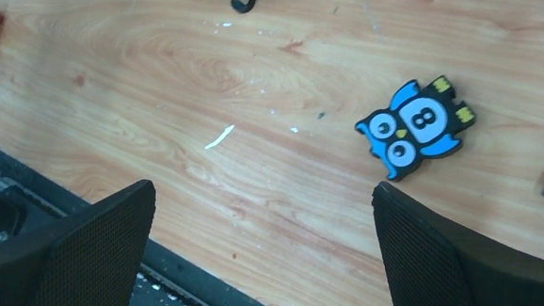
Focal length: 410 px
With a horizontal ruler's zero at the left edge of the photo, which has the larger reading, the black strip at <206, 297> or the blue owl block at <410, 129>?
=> The blue owl block.
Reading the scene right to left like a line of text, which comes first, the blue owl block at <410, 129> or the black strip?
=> The blue owl block.
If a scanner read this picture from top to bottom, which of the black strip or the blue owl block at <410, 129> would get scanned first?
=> The blue owl block.
